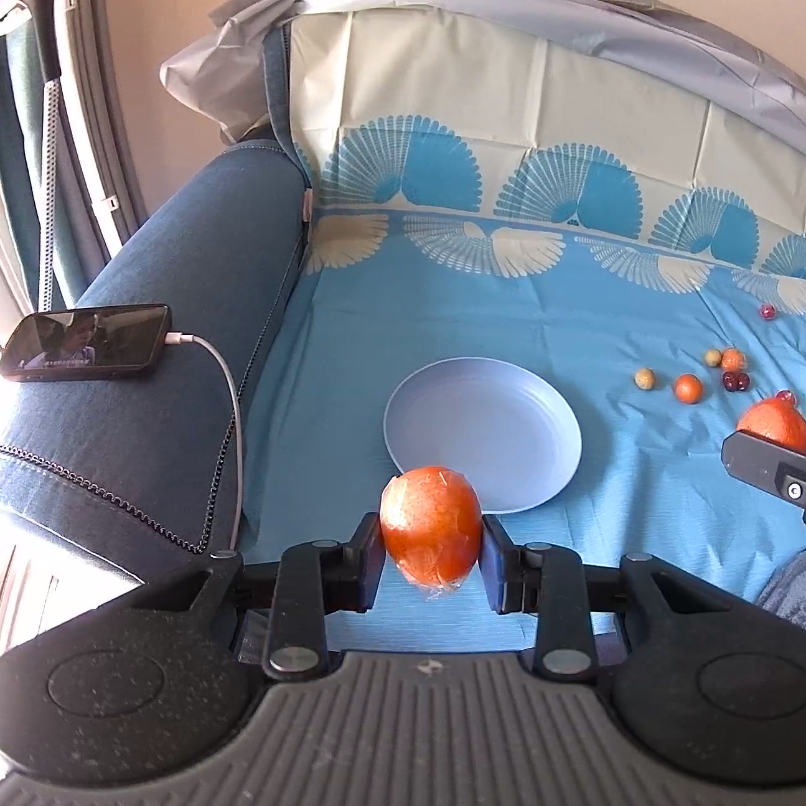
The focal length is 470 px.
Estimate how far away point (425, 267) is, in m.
0.670
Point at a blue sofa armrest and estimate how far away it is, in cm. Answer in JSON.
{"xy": [127, 470], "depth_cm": 26.2}
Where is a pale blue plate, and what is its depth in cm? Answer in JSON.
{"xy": [486, 419], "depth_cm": 47.9}
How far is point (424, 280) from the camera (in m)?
0.649
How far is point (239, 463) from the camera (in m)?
0.336
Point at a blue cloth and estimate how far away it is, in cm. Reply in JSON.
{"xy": [417, 293], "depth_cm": 62.8}
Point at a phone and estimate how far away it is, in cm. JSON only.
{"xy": [106, 340], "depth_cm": 29.4}
